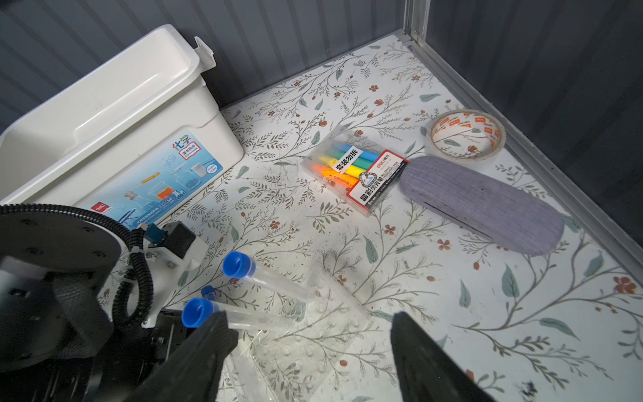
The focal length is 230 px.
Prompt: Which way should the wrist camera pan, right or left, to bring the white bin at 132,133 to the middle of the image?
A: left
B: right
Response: A

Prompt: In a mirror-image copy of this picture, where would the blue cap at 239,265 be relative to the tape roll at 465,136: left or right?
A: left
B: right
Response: B

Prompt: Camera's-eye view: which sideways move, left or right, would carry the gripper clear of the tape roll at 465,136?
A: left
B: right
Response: A

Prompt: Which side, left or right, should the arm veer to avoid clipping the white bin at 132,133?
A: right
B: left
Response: A

